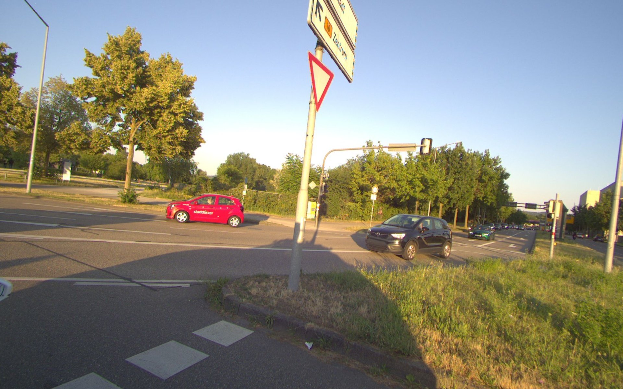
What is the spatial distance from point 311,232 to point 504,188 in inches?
1936

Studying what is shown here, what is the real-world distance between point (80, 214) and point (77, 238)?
20.8ft

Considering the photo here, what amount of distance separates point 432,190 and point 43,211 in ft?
105

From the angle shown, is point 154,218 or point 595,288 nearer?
point 595,288

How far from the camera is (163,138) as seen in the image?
19990 mm

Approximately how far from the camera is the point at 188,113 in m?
19.7

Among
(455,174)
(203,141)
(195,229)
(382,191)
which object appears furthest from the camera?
(455,174)

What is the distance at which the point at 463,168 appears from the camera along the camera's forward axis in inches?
1553

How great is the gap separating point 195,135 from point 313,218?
11399 millimetres

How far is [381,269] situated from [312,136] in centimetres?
496

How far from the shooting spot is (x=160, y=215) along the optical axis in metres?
17.5

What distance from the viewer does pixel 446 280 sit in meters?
6.73

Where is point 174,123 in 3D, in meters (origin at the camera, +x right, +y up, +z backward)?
(-8.20, 4.59, -19.01)

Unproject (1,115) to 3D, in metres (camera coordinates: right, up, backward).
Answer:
(-19.82, 5.37, -20.36)

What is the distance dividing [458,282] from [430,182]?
28.5 metres

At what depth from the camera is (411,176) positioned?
112ft

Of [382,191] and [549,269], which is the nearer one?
[549,269]

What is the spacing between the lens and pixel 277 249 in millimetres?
10283

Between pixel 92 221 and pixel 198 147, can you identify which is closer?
pixel 92 221

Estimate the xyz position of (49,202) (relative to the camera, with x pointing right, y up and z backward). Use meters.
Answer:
(-13.50, 0.02, -16.43)

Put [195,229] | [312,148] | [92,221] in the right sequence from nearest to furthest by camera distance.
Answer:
[312,148] < [92,221] < [195,229]

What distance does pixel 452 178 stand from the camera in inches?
1550

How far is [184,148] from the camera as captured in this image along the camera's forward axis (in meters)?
22.2
